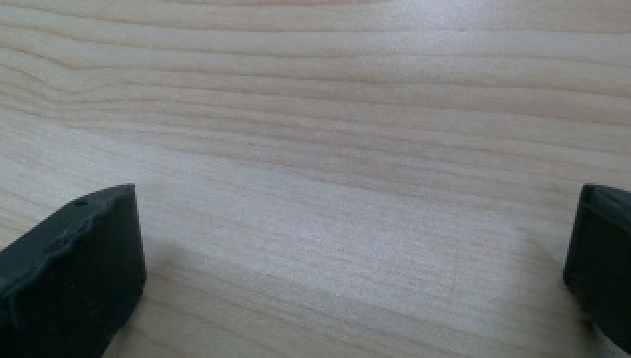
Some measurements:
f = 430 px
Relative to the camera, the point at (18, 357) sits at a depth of 54 mm.
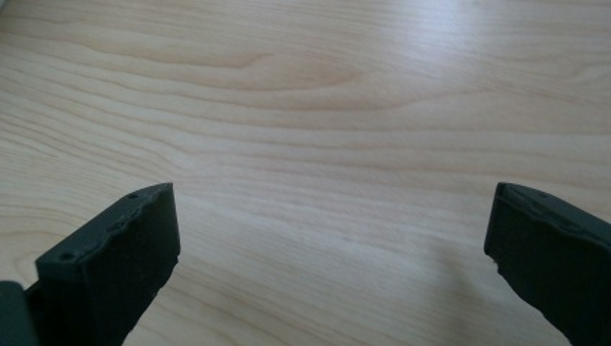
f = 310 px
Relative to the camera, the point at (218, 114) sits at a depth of 149 mm.
